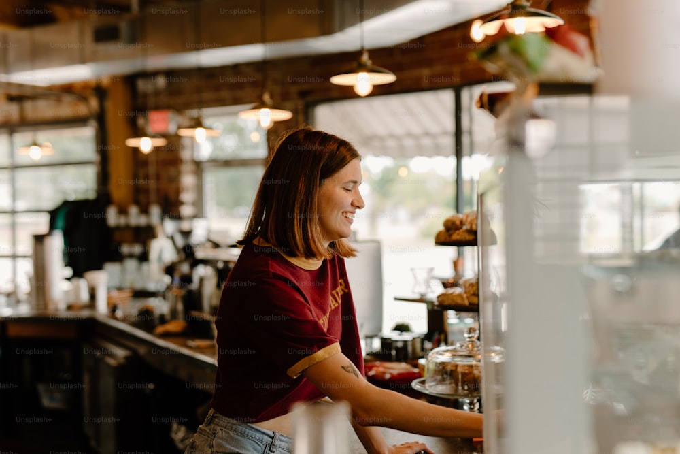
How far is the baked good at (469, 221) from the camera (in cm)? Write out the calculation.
Edges: (474, 210), (474, 231)
Actual size ≈ 7.9 cm
Apparent size = 231 - 210 = 21 px
Focal length ≈ 670 px
Distance = focal length × actual size / apparent size = 670 × 7.9 / 21 = 252.0 cm
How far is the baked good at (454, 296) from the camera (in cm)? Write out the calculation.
Edges: (436, 297), (467, 297)
Actual size ≈ 11.3 cm
Apparent size = 467 - 436 = 31 px
Distance = focal length × actual size / apparent size = 670 × 11.3 / 31 = 244.2 cm
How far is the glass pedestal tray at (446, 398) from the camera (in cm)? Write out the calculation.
Edges: (411, 385), (482, 408)
Actual size ≈ 23.1 cm
Apparent size = √((482 - 411)² + (408 - 385)²) = 75 px
Distance = focal length × actual size / apparent size = 670 × 23.1 / 75 = 206.4 cm
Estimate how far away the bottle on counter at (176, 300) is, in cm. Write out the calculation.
Edges: (175, 279), (175, 320)
Actual size ≈ 25.2 cm
Apparent size = 320 - 279 = 41 px
Distance = focal length × actual size / apparent size = 670 × 25.2 / 41 = 411.8 cm
